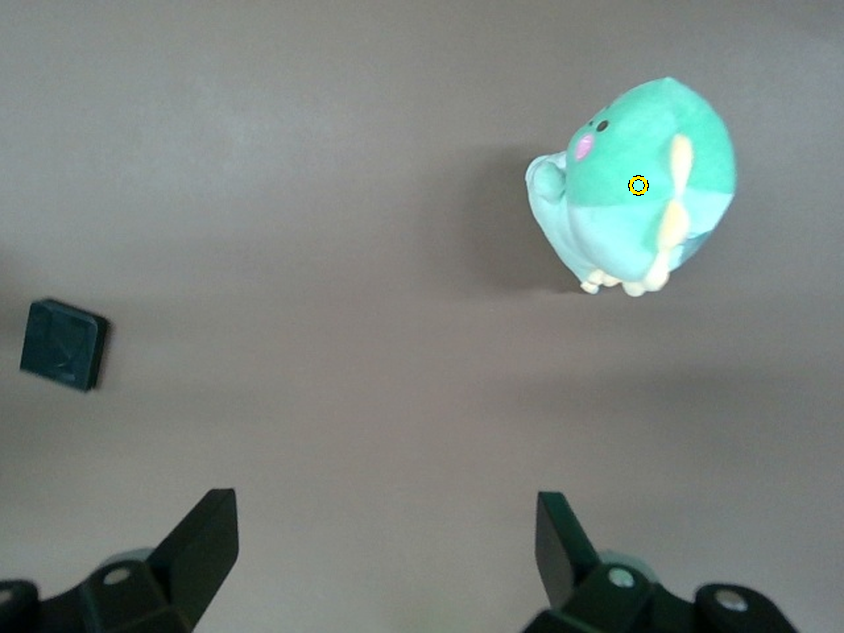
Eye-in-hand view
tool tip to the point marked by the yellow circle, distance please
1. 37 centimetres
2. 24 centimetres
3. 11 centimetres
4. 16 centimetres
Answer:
2
